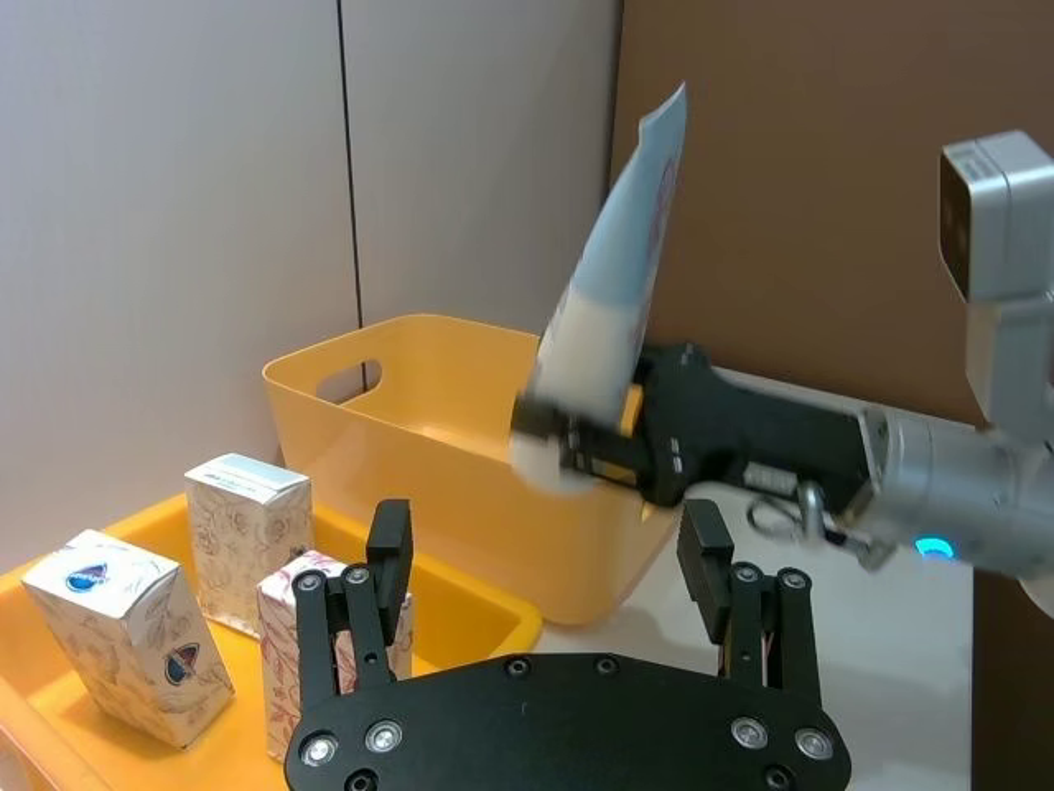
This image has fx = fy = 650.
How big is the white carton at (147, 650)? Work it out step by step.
True span ≈ 11.3 cm
Endpoints: (78, 536), (198, 733)
Span in the image = √((198 − 78)² + (733 − 536)²) = 231 px
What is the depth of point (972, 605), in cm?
45.2
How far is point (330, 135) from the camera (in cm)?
50.0
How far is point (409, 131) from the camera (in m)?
0.568
